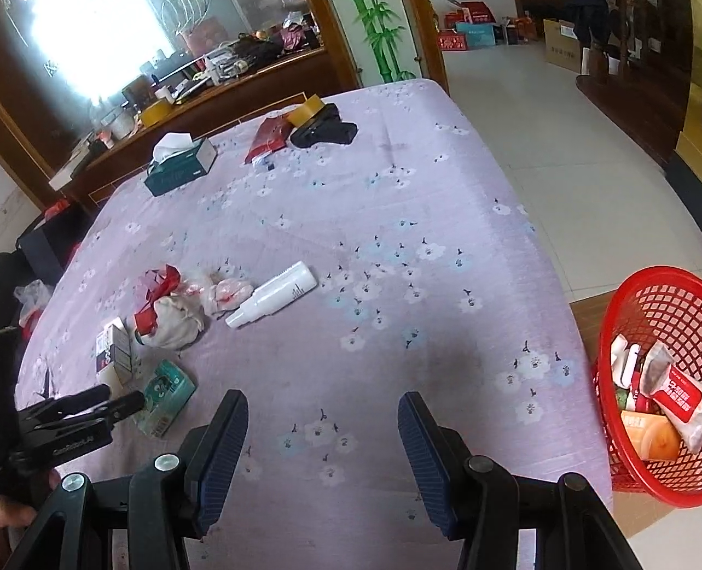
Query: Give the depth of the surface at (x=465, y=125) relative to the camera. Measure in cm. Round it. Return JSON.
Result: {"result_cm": 46}
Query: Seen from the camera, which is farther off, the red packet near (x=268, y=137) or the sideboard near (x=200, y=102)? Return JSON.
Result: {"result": "sideboard"}
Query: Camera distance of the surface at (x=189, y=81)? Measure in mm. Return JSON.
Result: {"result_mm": 883}
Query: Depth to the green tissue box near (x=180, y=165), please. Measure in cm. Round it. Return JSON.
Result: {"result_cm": 58}
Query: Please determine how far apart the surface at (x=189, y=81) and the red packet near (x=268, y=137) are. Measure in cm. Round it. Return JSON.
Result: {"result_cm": 64}
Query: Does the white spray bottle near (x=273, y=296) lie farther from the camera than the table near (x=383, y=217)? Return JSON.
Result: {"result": false}
